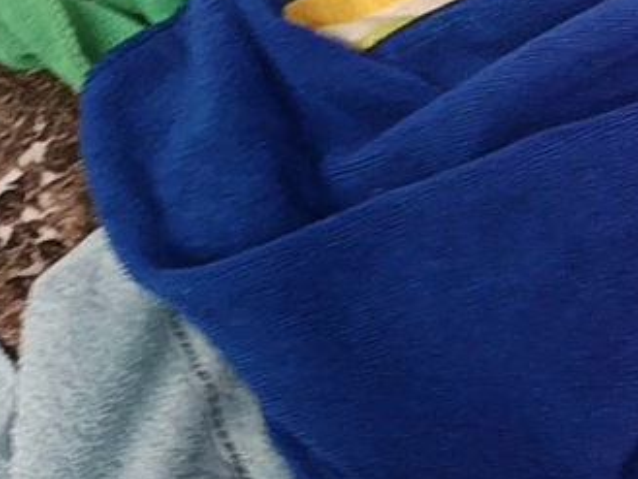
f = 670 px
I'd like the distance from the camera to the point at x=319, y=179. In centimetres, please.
17.4 cm

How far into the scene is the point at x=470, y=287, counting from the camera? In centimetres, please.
14.6 cm

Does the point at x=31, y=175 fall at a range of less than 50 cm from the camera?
Yep

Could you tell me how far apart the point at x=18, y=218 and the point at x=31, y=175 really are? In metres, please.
0.015 m

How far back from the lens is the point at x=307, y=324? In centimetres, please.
14.7 cm

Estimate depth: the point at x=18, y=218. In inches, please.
7.8 in

